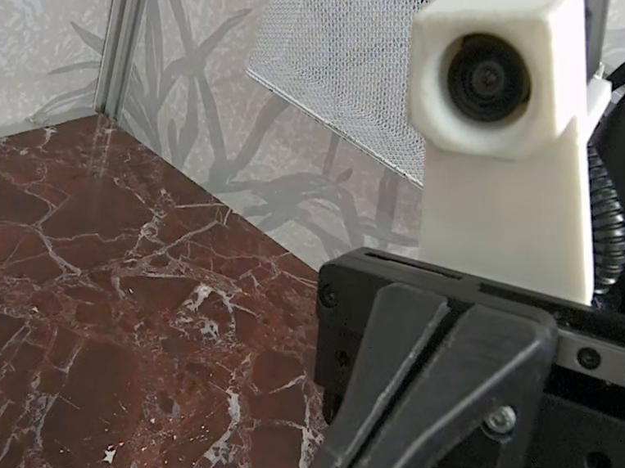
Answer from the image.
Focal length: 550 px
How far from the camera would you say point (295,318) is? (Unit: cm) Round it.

68 centimetres.

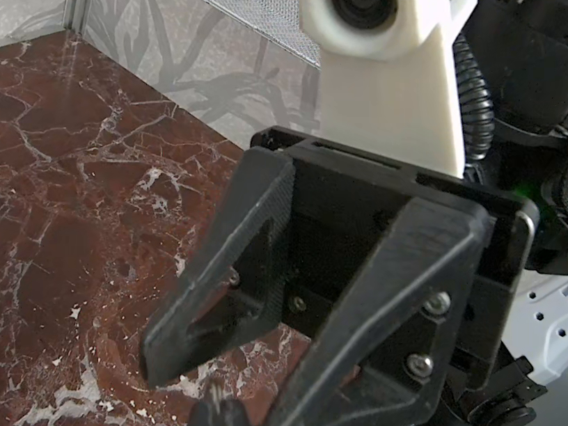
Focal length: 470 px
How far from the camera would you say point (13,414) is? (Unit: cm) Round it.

37 centimetres.

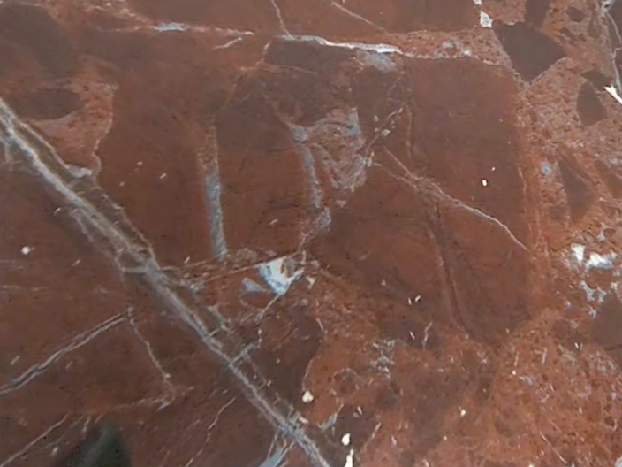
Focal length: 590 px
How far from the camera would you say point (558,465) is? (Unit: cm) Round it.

19 centimetres.

